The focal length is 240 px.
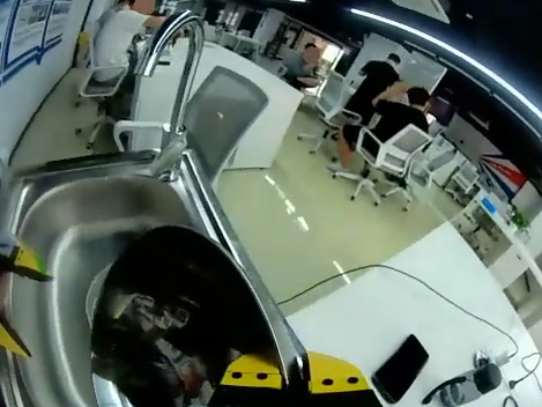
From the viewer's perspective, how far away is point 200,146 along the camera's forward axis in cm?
83.8

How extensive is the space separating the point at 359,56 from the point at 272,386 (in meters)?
5.157

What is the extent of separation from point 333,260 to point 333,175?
4.167 feet

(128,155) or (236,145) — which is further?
(236,145)

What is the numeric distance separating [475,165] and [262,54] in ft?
17.487

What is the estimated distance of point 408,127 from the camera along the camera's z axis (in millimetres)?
1836

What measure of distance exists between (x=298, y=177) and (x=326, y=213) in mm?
483

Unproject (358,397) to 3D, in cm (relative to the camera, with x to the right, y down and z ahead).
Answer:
(2.7, 6.2, 5.7)

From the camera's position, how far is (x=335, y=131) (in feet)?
10.064

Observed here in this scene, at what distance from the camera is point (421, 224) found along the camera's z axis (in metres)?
2.668

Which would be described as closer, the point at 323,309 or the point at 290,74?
the point at 323,309

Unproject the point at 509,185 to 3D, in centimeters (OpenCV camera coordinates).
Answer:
(479.7, -56.4, 321.8)

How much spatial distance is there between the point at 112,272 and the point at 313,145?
314.8 cm

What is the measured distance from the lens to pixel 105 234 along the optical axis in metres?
0.437

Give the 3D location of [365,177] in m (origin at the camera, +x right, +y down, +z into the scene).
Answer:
(1.047, -0.307, 2.582)

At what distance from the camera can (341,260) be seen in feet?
5.559

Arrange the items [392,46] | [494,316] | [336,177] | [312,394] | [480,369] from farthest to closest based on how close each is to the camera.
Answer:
[392,46]
[336,177]
[494,316]
[480,369]
[312,394]

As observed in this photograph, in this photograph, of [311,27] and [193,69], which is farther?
[311,27]

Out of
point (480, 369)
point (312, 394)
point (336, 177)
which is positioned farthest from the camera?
point (336, 177)

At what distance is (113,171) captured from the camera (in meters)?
0.422

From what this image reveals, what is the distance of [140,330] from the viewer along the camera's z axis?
17.0cm

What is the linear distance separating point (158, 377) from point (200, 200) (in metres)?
0.330

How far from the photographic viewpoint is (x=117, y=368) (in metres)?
0.146
